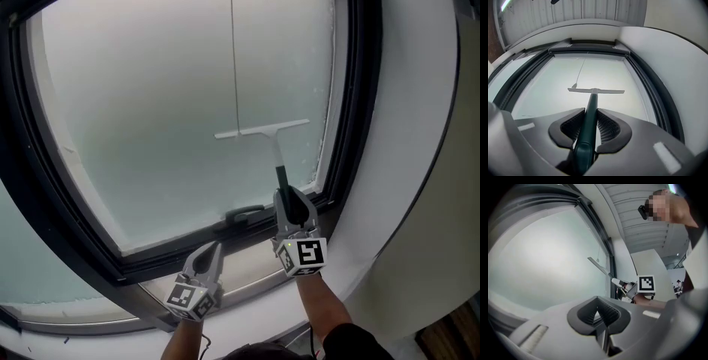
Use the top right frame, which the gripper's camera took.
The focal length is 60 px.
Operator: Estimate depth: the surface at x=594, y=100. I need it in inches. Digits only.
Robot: 5
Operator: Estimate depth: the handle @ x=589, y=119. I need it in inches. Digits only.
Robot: 4
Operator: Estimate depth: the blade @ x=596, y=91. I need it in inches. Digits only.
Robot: 7
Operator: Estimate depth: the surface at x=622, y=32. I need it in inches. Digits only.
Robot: 25
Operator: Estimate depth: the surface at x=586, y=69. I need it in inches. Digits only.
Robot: 16
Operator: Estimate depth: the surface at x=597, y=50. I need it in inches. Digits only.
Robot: 18
